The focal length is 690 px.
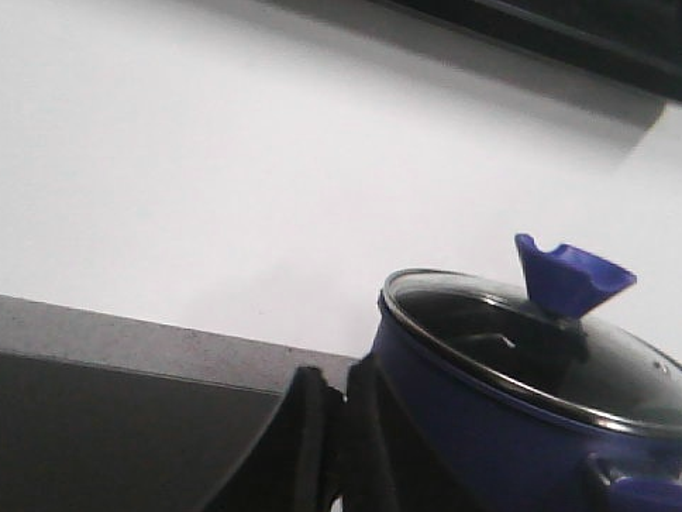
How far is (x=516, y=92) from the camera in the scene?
583 mm

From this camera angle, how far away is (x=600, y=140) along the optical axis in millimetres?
614

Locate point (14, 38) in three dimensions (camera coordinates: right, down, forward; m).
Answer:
(-0.234, -0.156, 0.495)

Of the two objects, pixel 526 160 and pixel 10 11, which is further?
pixel 526 160

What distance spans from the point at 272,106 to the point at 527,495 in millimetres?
359

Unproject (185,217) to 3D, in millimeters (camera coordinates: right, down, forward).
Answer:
(-127, -31, 564)

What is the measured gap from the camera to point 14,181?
20.82 inches

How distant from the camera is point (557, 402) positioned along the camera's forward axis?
0.910 ft

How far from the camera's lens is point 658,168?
2.083ft

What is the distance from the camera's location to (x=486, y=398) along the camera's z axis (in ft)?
0.950

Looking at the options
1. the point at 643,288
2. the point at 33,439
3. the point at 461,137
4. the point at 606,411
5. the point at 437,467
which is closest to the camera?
the point at 437,467

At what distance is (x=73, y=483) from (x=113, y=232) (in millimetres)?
221

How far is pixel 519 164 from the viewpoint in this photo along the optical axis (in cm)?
60.6

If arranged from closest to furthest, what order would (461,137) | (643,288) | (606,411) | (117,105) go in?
(606,411) < (117,105) < (461,137) < (643,288)

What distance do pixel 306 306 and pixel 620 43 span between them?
33.3cm

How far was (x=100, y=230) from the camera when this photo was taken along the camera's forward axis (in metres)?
0.555

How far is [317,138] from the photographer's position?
562 mm

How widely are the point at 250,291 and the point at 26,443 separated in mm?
228

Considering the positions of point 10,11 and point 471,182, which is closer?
point 10,11

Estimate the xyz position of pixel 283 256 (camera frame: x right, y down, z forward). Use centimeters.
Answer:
(-4.9, 0.0, 59.3)

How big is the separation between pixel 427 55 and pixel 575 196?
192mm

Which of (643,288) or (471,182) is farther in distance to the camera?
(643,288)

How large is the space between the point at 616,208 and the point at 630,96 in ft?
0.333
